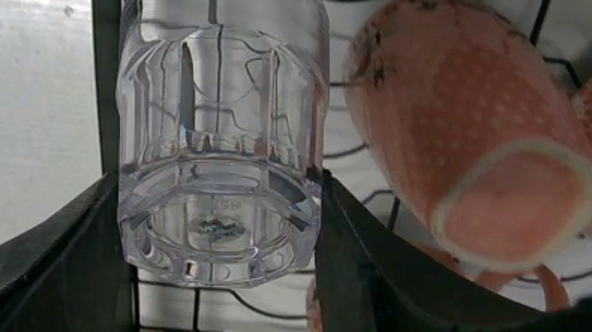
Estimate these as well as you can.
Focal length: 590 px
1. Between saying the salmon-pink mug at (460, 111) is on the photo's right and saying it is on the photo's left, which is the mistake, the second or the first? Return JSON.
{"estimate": "the second"}
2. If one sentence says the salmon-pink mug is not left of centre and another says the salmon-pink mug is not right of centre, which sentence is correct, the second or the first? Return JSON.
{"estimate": "the first"}
